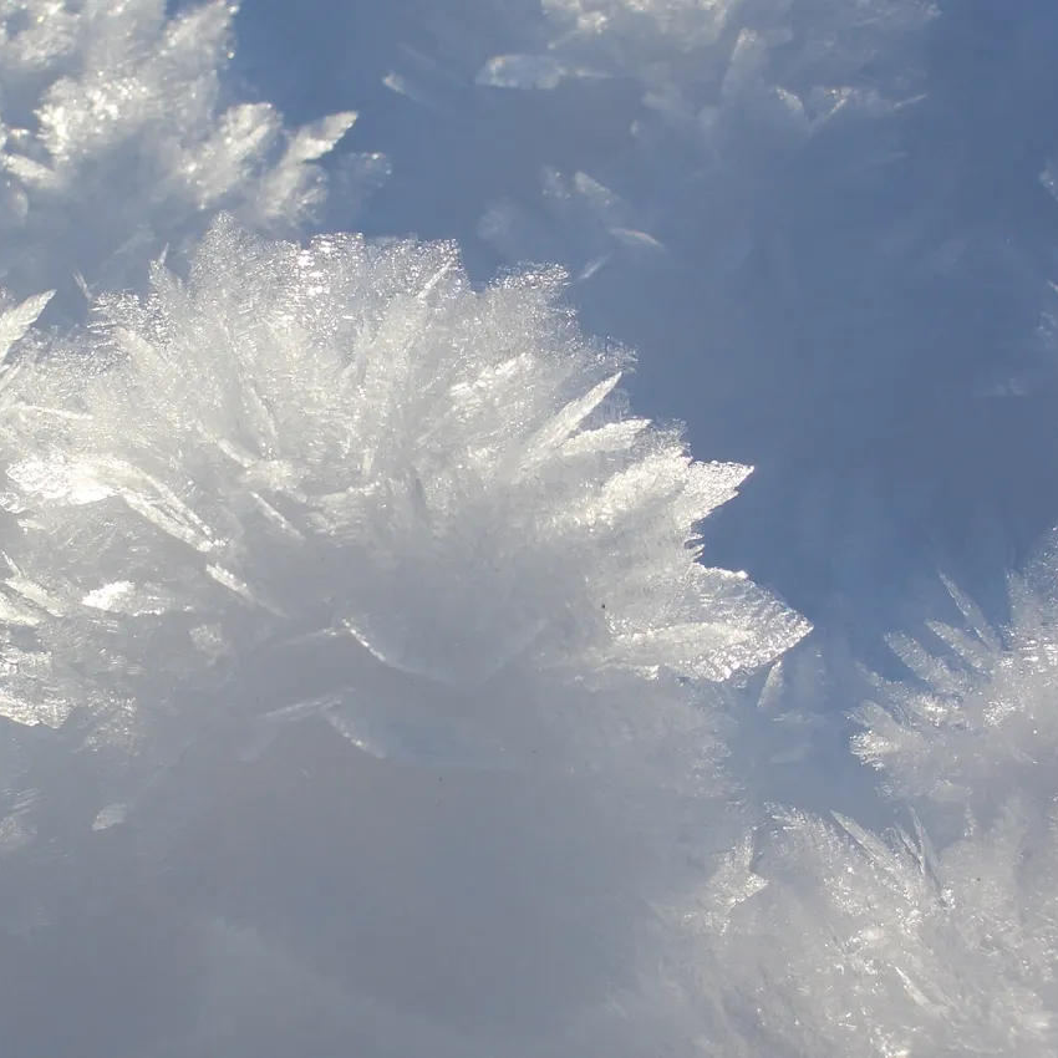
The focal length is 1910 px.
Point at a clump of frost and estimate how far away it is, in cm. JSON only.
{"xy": [355, 528], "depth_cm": 11.2}
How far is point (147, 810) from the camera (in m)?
0.11
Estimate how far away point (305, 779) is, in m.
0.11
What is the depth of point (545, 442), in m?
0.12
